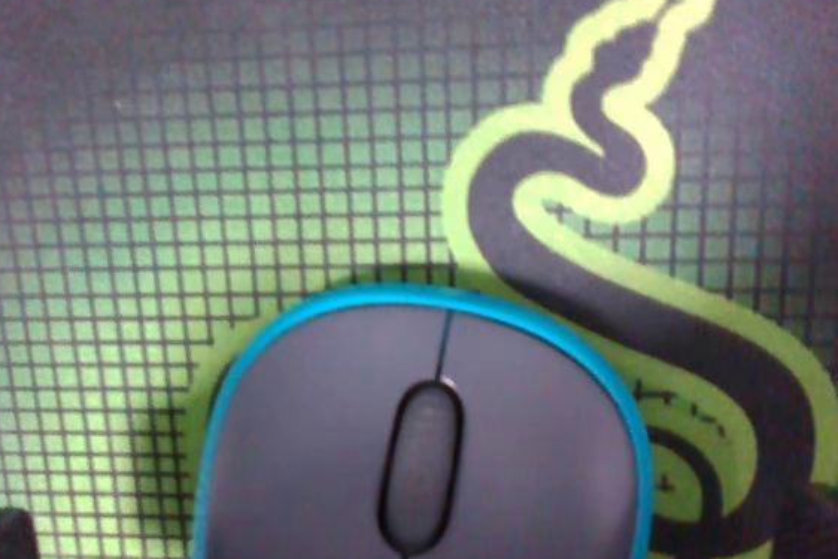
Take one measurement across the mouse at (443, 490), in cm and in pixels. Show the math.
Real span ≈ 5.7 cm
Edges: (199, 490), (652, 490)
Apparent span = 652 − 199 = 453 px
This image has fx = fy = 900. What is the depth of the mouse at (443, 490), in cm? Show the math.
Distance = focal length × real span ÷ apparent span = 900 × 5.7 ÷ 453 = 11.3 cm
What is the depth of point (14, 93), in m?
0.13
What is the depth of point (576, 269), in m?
0.12
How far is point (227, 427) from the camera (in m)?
0.12
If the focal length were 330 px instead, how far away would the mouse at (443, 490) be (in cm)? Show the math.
Distance = focal length × real span ÷ apparent span = 330 × 5.7 ÷ 453 = 4.2 cm
